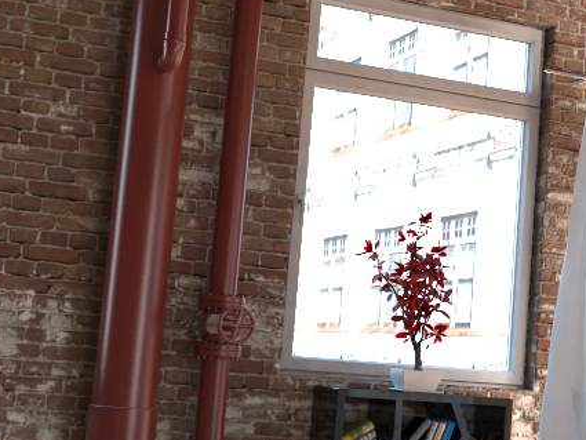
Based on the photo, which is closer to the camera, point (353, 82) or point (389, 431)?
point (389, 431)

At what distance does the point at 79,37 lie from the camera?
5.19 metres

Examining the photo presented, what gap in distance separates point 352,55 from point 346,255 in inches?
37.1

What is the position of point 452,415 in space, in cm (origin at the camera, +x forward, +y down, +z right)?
(534, 86, 71)

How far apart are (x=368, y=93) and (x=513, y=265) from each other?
3.66 feet

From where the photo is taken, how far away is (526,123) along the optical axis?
5994 mm

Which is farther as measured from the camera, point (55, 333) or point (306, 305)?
point (306, 305)

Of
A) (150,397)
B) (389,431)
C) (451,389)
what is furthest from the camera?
(451,389)

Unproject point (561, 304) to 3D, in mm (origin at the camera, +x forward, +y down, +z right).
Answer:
(4381, 307, 983)

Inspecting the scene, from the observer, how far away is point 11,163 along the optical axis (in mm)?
5062

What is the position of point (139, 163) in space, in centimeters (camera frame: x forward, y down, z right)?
(493, -23, -61)

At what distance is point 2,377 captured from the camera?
16.4 feet

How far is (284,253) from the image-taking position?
17.8 ft

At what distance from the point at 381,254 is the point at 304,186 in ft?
1.62

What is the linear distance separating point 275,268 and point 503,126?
142 cm

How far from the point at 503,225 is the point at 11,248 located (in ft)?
7.68

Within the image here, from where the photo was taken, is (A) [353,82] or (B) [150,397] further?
(A) [353,82]

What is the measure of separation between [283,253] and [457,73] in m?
1.29

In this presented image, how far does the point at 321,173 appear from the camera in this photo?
5.61 m

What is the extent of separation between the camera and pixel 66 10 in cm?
519

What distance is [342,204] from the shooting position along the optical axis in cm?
563

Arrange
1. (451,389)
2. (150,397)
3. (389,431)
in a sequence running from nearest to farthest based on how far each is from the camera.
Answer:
(150,397), (389,431), (451,389)

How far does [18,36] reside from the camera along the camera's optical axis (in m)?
5.11
